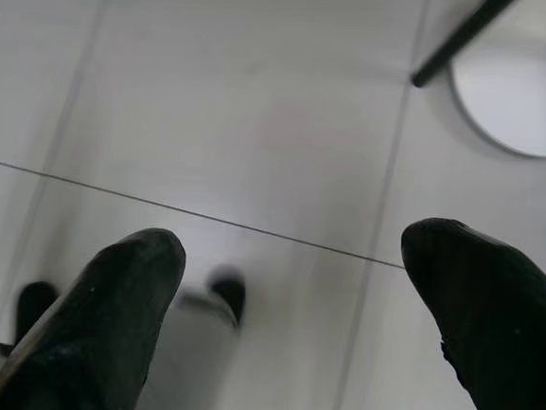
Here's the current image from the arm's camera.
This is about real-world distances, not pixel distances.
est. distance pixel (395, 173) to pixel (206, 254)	37 cm.
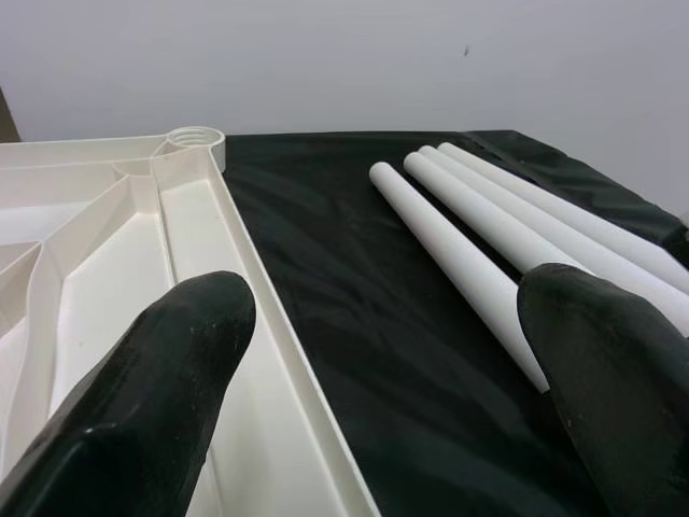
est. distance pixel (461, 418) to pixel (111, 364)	18 cm.
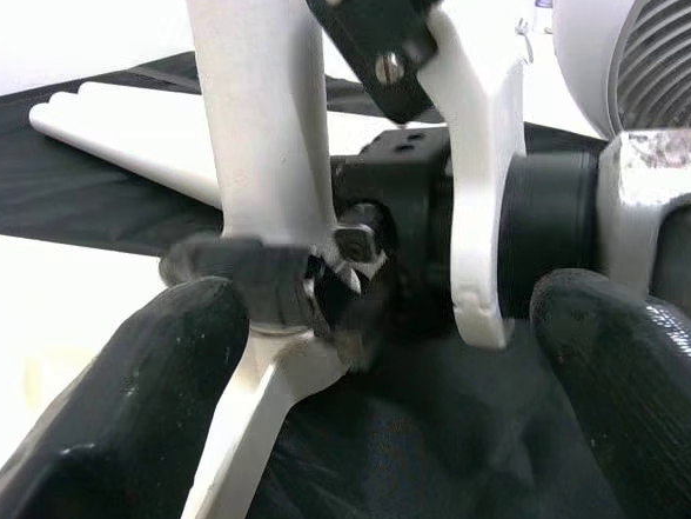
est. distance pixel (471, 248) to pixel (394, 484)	9 cm.
